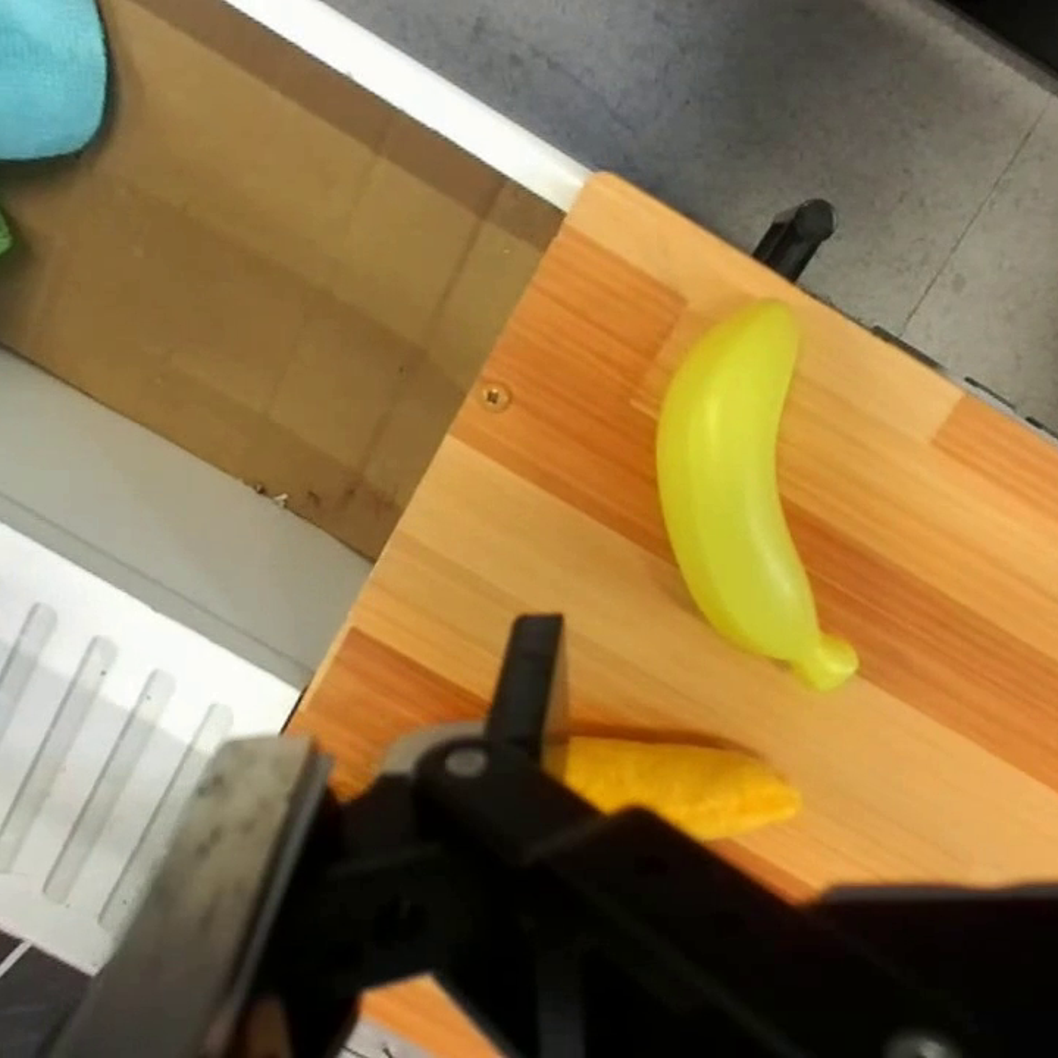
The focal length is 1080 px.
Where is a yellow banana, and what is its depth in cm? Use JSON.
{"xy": [722, 406], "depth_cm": 24.8}
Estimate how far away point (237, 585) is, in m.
0.33
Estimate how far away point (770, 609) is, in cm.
26.4
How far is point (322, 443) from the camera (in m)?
0.38
